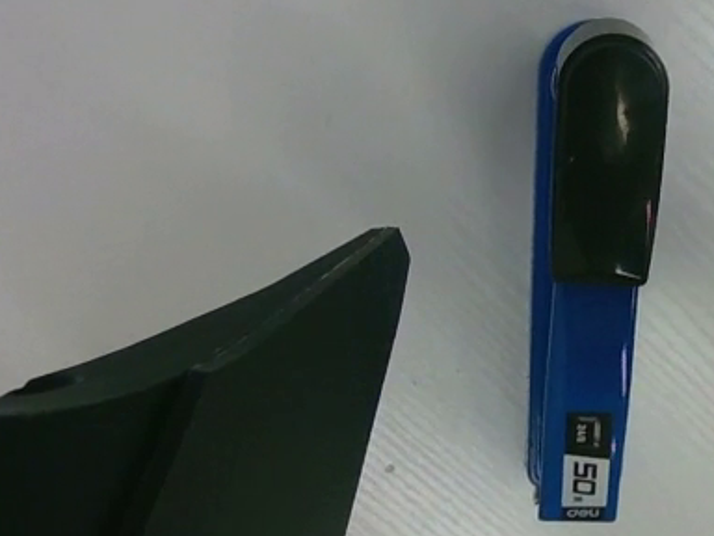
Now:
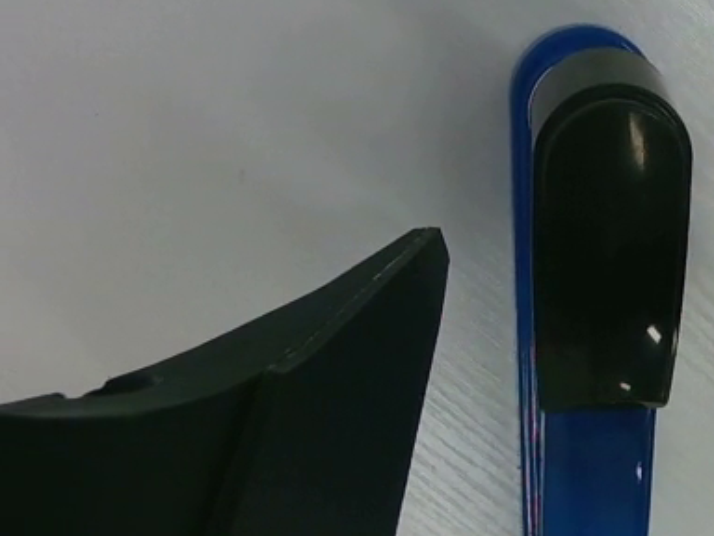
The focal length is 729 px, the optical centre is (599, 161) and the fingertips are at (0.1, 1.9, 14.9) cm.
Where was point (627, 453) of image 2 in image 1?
[614, 324]
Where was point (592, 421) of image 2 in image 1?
[584, 292]
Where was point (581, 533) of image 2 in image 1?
[575, 394]
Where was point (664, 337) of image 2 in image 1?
[643, 213]
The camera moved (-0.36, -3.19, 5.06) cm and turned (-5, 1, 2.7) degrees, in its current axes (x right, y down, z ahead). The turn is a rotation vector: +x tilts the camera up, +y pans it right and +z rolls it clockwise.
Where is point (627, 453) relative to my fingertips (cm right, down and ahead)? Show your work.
In image 1: (614, 324)
Lens distortion: small
Without the rotation = (614, 324) rotated by (5, -1, -2.7) degrees = (607, 258)
Parallax in y = 258 - 453 = -195 px
Pixels from centre = 258 - 161 = 97 px
Depth = (focal length · move down - pixels from centre · move ahead) / parallax = (729 · (-3.19) - 97 · 5.06) / (-195) = (-2325.51 - 490.82) / (-195) = -2816.33 / (-195) = 14.4 cm
Right of the camera = (x - centre x) · depth / focal length = (627 - 599) · 14.4 / 729 = 0.6 cm
Down from the camera = (y - centre y) · depth / focal length = (453 - 161) · 14.4 / 729 = 5.8 cm
Offset = (right, down, depth) - fingertips = (0.6, 5.8, 14.4) - (0.1, 1.9, 14.9) = (0.5, 3.9, -0.5) cm
Would closing now pinch that exact spot? no
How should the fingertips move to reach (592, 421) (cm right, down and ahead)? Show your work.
In image 1: (584, 292)
Lens distortion: small
Without the rotation = (584, 292) rotated by (5, -1, -2.7) degrees = (576, 228)
Parallax in y = 228 - 421 = -193 px
Pixels from centre = 228 - 161 = 67 px
Depth = (focal length · move down - pixels from centre · move ahead) / parallax = (729 · (-3.19) - 67 · 5.06) / (-193) = (-2325.51 - 339.02) / (-193) = -2664.53 / (-193) = 13.8 cm
Right of the camera = (x - centre x) · depth / focal length = (592 - 599) · 13.8 / 729 = -0.1 cm
Down from the camera = (y - centre y) · depth / focal length = (421 - 161) · 13.8 / 729 = 4.9 cm
Offset = (right, down, depth) - fingertips = (-0.1, 4.9, 13.8) - (0.1, 1.9, 14.9) = (-0.2, 3.0, -1.1) cm
Would closing now pinch that exact spot? maybe
